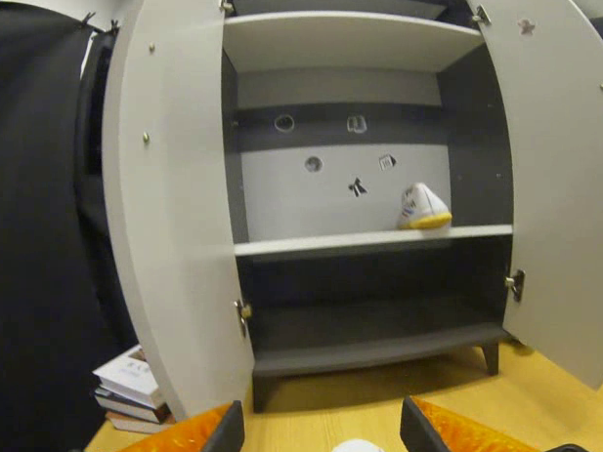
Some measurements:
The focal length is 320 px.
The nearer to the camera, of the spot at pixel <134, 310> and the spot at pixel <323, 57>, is the spot at pixel <134, 310>.
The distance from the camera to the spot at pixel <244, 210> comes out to 27.8 inches.
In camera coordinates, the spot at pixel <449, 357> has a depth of 21.9 inches.
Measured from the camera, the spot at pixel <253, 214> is 28.2 inches away.
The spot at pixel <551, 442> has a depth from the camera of 9.2 inches.
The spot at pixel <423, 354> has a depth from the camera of 16.8 inches.
